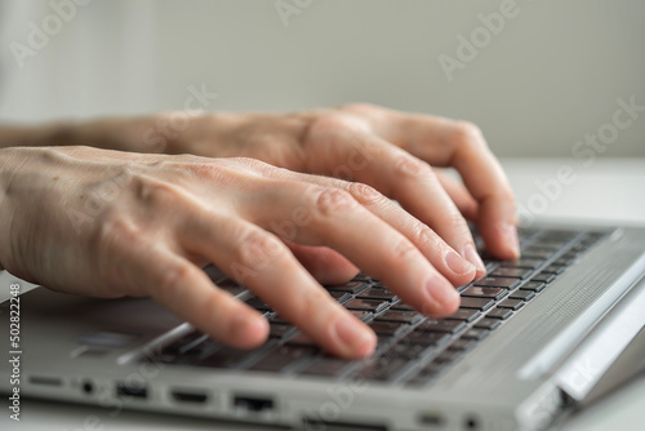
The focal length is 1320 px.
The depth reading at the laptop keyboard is 0.547 meters.
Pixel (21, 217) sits 0.588 meters from the camera.
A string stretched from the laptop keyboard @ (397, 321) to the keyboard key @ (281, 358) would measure 0.067 meters.
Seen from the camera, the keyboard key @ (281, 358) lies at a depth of 0.500 meters.
